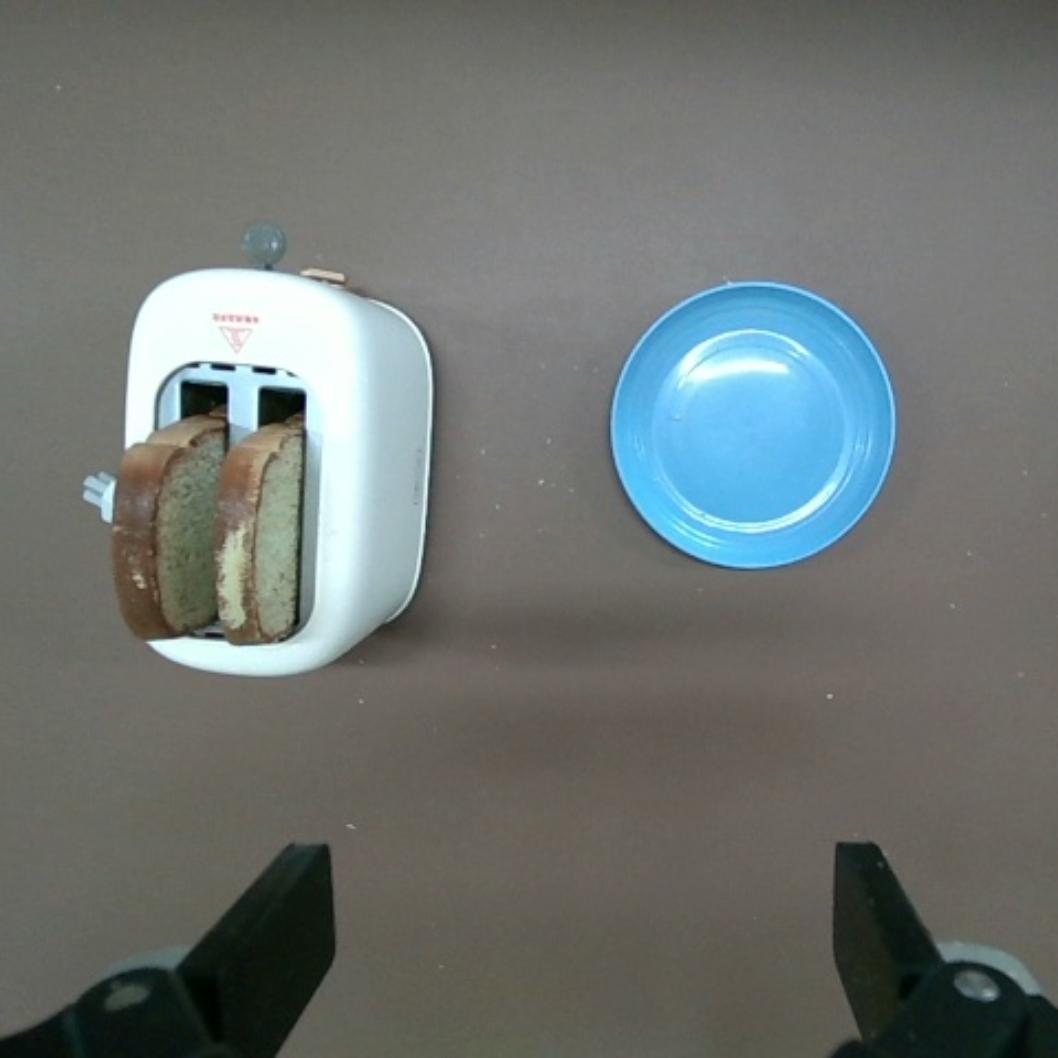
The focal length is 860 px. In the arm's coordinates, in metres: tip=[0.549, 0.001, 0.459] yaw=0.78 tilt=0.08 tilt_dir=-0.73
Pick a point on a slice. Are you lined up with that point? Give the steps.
Slice: pixel (164, 494)
Going straight down, the gripper lands at: (623, 518)
Gap right in the picture ≈ -0.209 m
Gap up in the picture ≈ 0.048 m
Picture right, in the arm's axes = (cos(yaw), sin(yaw)) = (cos(0.78), sin(0.78)) = (0.711, 0.703)
Picture up, in the arm's axes = (-sin(yaw), cos(yaw)) = (-0.703, 0.711)
Move = gap right × picture right + gap up × picture up = -0.209 × (0.711, 0.703) + 0.048 × (-0.703, 0.711) = (-0.182, -0.113) m
New position = tip + move = (0.549, 0.001) + (-0.182, -0.113) = (0.367, -0.112) m
Length of the move = √((-0.182)² + (-0.113)²) = 0.214 m
Lined up (within 0.02 m)? 0.214 ≥ 0.02, so no
